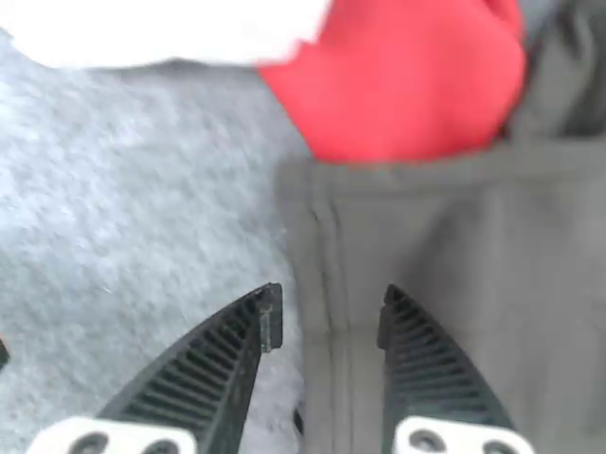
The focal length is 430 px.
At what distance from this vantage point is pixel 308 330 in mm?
166

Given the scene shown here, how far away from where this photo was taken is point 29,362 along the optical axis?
16.8 cm

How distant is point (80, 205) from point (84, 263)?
22 mm

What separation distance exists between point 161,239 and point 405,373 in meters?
0.097

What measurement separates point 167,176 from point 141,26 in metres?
0.059

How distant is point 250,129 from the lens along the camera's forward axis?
137mm

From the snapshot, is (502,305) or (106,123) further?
(502,305)

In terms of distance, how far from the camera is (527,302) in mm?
157

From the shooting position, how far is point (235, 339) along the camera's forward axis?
10.7cm

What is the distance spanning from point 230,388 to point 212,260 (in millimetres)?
70

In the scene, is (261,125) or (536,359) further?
(536,359)

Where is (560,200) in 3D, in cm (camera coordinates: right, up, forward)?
(8.2, 0.9, 14.2)

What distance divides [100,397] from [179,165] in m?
0.107

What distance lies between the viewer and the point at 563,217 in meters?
0.144

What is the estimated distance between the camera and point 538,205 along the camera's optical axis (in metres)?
0.143

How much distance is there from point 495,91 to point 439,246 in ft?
0.191

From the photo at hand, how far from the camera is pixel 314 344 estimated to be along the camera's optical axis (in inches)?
6.63

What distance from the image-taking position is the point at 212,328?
0.109m

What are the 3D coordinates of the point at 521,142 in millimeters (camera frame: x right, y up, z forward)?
(66, 27, 135)

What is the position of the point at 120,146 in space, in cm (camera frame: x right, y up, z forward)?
(-6.1, 2.6, 13.8)

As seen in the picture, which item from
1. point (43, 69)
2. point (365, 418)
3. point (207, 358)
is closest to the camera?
point (207, 358)

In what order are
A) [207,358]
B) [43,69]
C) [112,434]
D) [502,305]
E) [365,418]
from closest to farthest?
[112,434] < [207,358] < [43,69] < [502,305] < [365,418]

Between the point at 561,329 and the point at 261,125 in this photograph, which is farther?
the point at 561,329
